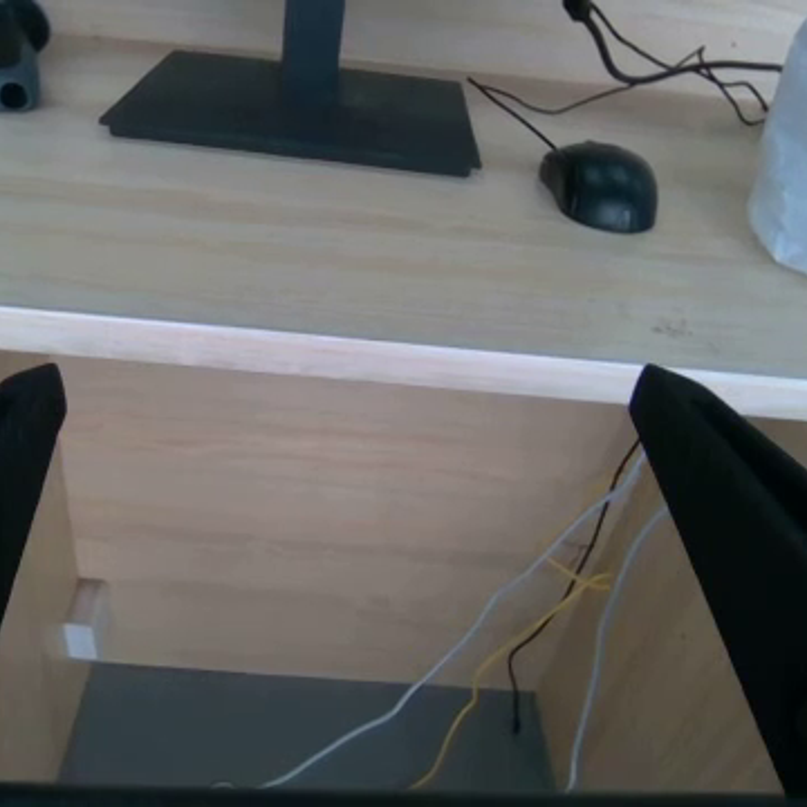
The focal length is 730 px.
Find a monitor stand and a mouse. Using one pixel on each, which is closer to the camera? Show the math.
Monitor stand: at (292, 108), depth ~ 45.7 cm
Mouse: at (601, 182), depth ~ 36.7 cm
Depths: 36.7 < 45.7
Answer: mouse
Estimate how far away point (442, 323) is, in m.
0.280
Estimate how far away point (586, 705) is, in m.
0.967
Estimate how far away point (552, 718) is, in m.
1.062
